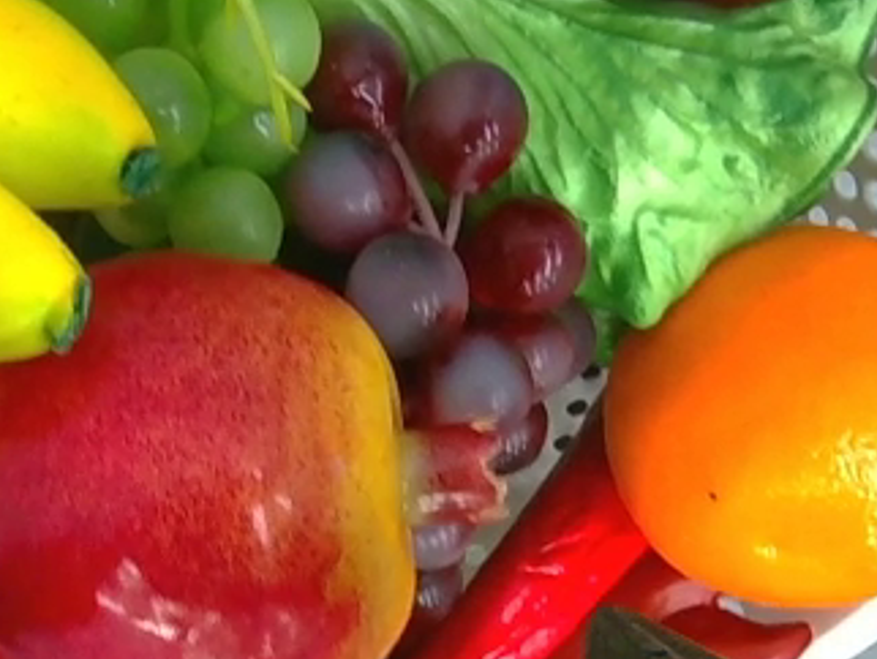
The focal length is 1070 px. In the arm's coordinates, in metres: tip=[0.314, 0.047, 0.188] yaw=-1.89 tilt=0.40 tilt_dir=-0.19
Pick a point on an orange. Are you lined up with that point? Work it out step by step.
Orange: pixel (815, 426)
Where the gripper would land: (269, 618)
Offset right in the picture ≈ 0.093 m
Offset up in the picture ≈ 0.010 m
Picture right, in the arm's axes = (cos(yaw), sin(yaw)) = (cos(-1.89), sin(-1.89)) = (-0.314, -0.949)
Picture up, in the arm's axes = (-sin(yaw), cos(yaw)) = (0.949, -0.314)
Move = offset right × picture right + offset up × picture up = 0.093 × (-0.314, -0.949) + 0.010 × (0.949, -0.314) = (-0.020, -0.091) m
Target = tip + move = (0.314, 0.047) + (-0.020, -0.091) = (0.294, -0.044) m
Length of the move = √((-0.020)² + (-0.091)²) = 0.093 m
Lined up (within 0.02 m)? 0.093 ≥ 0.02, so no
